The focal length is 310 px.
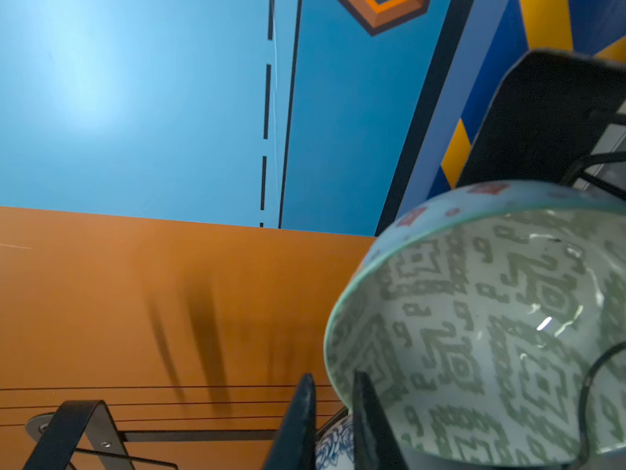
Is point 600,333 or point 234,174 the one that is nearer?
point 600,333

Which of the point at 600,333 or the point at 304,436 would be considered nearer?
the point at 304,436

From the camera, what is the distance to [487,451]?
0.125m

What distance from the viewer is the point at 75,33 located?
0.129 meters

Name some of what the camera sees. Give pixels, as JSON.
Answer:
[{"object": "pale green patterned bowl", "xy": [521, 336]}]

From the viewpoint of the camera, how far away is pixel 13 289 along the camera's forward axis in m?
0.224

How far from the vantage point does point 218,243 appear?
20.6 centimetres

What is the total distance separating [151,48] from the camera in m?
0.133

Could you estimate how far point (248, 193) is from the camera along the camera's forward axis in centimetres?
18.2

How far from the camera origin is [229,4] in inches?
4.87

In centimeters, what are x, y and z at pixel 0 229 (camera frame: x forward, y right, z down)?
(19.2, -18.2, -0.4)

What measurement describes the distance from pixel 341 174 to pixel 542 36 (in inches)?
4.51

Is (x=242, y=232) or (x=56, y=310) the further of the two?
(x=56, y=310)

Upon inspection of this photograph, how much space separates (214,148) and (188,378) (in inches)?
9.32

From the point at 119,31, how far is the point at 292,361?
0.269 meters

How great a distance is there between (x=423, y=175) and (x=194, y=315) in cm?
19.7

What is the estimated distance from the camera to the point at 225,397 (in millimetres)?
343

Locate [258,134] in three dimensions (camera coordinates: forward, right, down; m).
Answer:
(0.160, -0.028, -0.050)
